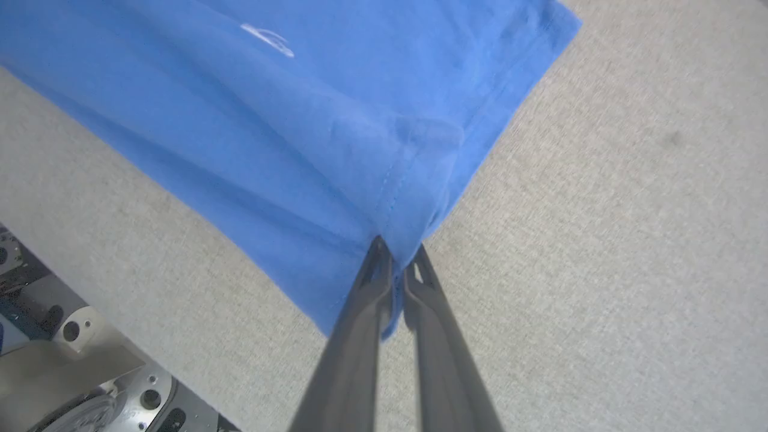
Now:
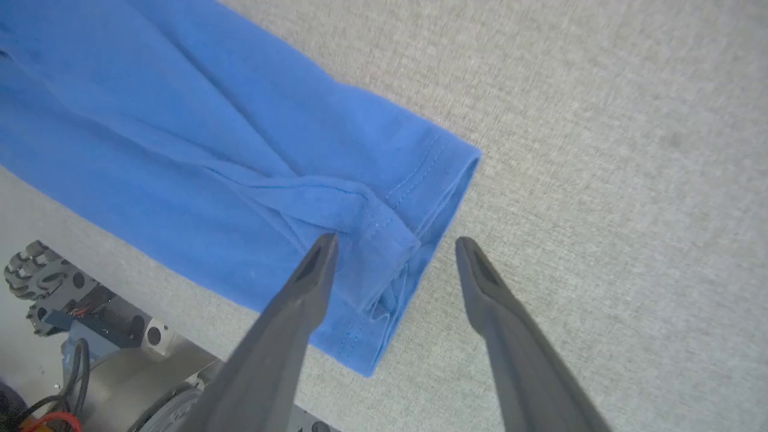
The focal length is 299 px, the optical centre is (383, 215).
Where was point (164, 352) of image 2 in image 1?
[80, 350]
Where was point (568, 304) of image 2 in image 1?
[482, 364]
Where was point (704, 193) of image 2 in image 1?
[588, 295]
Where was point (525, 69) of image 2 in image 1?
[480, 180]
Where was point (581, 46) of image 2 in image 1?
[520, 173]
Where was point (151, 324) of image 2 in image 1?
[71, 318]
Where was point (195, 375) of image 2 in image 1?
[111, 381]
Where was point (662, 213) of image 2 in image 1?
[557, 305]
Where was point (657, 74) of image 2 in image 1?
[568, 204]
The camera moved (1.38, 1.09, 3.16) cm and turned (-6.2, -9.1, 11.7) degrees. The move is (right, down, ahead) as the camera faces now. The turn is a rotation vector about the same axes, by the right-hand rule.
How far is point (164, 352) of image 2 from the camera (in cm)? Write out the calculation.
Same point in image 1: (80, 350)
Lens distortion: too large to triangulate
Estimated depth ≈ 38.1 cm
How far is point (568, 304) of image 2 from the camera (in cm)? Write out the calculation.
Same point in image 1: (482, 364)
Lens distortion: small
Corrected for the turn = (482, 364) rotated by (6.2, 9.1, -11.7) degrees = (559, 307)
Parallax in x = 559 - 568 = -9 px, too small to triangulate
Estimated depth ≈ 12.9 cm
